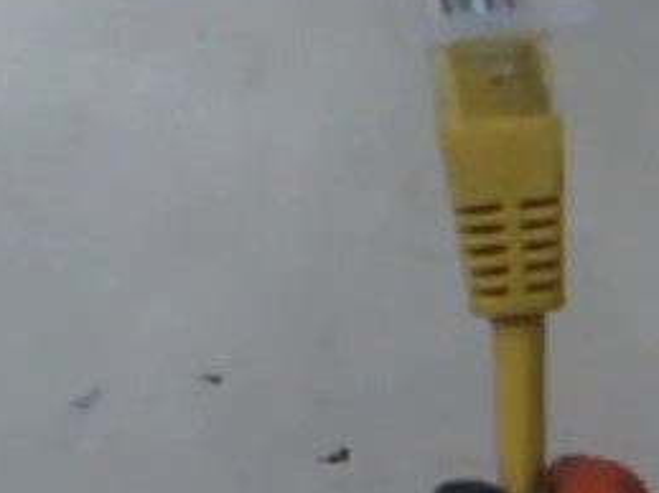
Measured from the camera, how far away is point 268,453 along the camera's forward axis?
19.0cm

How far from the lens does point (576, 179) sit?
0.181 metres

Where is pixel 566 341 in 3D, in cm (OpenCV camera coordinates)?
(3.4, 1.4, 18.0)

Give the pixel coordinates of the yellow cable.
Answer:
(517, 372)

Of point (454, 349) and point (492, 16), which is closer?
point (492, 16)

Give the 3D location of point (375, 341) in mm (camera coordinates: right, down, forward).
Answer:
(7, 14, 187)

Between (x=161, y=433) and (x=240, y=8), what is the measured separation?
2.58 inches

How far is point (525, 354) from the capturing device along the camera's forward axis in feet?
0.382

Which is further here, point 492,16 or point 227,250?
point 227,250

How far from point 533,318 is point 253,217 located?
0.271 feet

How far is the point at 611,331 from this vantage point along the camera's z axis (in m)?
0.178

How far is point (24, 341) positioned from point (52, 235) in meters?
0.017

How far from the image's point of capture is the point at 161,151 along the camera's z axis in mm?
197

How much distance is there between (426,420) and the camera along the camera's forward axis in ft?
0.604

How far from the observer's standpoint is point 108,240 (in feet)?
0.652

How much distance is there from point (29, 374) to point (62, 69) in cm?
4.7

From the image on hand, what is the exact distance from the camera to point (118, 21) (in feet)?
0.658

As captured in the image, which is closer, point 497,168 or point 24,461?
point 497,168
